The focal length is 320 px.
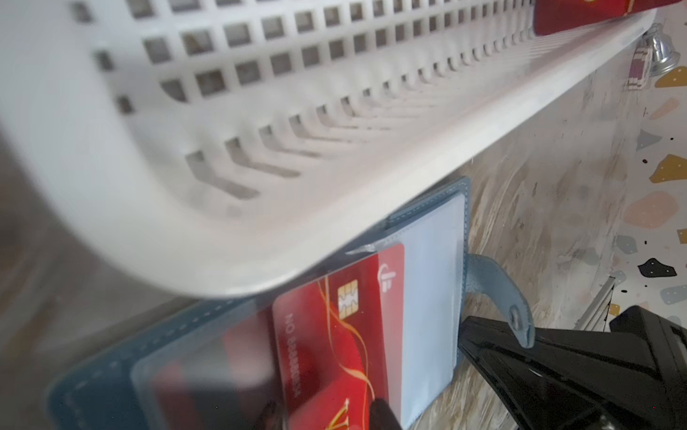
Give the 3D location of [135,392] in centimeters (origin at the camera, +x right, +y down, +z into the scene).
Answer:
(-4.7, 3.7, 6.5)

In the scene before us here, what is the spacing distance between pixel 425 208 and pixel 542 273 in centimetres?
20.6

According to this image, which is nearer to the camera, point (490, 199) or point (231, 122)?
point (231, 122)

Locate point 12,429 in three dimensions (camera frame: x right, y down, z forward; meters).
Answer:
(-0.065, 0.039, 0.055)

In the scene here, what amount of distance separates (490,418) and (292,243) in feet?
0.939

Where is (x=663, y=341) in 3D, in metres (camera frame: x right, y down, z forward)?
(0.155, 0.058, 0.160)

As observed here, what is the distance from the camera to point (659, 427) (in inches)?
4.93

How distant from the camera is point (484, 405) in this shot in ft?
0.780

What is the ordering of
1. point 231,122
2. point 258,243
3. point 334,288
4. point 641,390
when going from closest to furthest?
point 258,243 < point 231,122 < point 334,288 < point 641,390

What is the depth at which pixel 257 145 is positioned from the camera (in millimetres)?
80

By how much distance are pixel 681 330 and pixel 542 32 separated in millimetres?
160

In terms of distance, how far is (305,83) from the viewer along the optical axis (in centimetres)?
8.7

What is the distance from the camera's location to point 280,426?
0.271ft

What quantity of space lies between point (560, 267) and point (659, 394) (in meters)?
0.198

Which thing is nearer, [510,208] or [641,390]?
[641,390]

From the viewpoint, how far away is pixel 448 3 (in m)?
0.124

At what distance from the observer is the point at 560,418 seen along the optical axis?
0.159 m

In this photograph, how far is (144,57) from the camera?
0.061m

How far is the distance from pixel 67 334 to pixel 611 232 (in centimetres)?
60.0

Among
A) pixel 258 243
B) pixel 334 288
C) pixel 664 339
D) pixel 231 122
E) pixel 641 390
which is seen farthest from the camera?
pixel 664 339

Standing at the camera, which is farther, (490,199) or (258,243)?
(490,199)

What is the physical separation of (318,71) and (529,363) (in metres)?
0.158

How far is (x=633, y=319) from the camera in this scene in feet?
0.560
